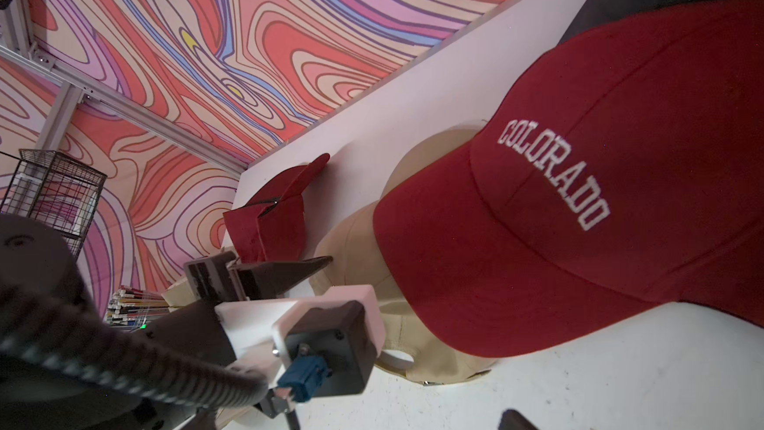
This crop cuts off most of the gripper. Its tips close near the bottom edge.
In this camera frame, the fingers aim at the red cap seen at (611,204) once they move up.
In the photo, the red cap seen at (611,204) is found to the right of the gripper.
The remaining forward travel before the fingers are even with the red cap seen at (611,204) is 8.5 cm.
